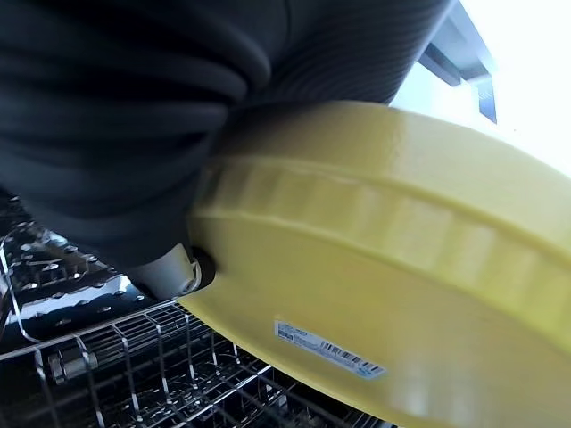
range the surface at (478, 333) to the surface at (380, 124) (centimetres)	7.2
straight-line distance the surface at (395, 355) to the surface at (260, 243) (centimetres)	8.3
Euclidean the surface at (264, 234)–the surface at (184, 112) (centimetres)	4.9
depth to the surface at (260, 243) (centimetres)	9.9
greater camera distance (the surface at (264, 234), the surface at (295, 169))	surface at (264, 234)
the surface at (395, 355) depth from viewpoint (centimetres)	12.6
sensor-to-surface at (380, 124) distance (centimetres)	6.5
